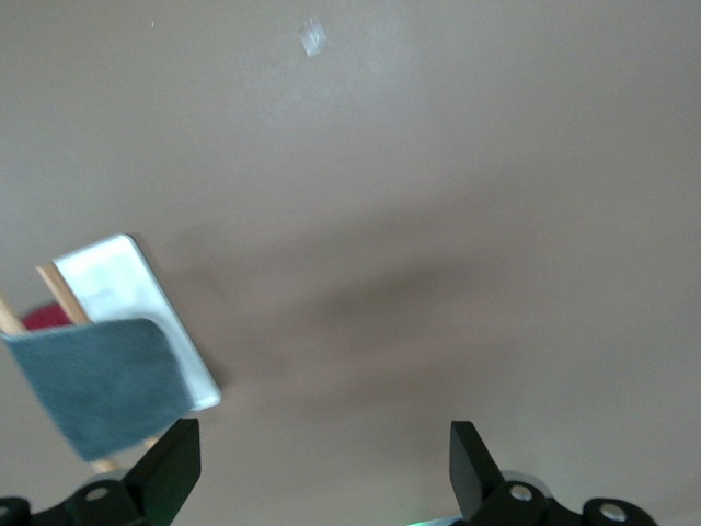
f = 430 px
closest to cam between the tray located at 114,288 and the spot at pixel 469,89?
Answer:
The spot at pixel 469,89.
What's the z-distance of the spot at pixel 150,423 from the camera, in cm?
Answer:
43.7 cm.
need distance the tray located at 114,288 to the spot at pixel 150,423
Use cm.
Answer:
17.3 cm.
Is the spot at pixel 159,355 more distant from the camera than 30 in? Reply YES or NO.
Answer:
NO.
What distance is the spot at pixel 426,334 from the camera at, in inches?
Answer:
20.3 in.
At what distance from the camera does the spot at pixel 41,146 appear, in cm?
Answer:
46.5 cm.
